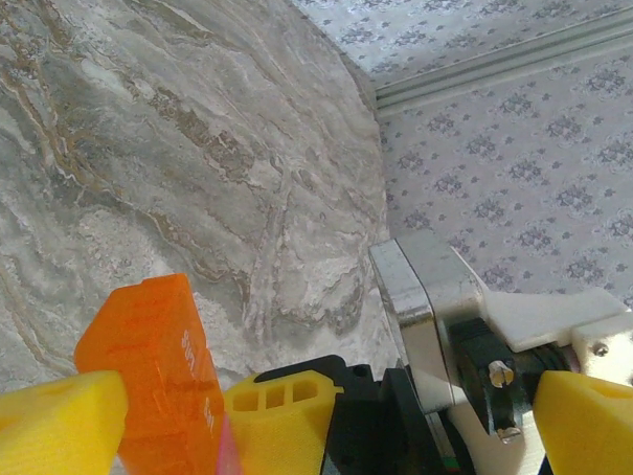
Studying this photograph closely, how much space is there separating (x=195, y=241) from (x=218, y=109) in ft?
0.42

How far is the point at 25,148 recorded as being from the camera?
23.6 cm

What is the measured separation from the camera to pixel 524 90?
0.69 m

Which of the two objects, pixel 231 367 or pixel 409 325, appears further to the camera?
pixel 231 367

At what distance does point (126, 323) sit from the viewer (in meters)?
0.10

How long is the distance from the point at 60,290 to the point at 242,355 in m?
0.17

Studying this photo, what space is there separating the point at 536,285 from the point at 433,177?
0.837ft

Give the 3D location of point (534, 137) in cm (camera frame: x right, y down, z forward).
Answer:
(36.2, -16.6, 67.3)

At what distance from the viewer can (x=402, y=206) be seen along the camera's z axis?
0.78 metres

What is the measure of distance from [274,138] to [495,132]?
1.450 feet

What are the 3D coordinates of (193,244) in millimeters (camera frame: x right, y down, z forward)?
(-100, 6, 336)

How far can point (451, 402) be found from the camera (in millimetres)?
109

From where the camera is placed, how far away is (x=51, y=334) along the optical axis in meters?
0.24

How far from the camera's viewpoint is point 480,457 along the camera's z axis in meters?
0.13

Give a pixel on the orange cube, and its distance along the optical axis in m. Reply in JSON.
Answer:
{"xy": [156, 382], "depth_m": 0.097}

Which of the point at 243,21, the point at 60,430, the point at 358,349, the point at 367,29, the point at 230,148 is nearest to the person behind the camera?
the point at 60,430

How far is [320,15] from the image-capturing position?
56.0 cm

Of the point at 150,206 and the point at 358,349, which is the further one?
the point at 358,349
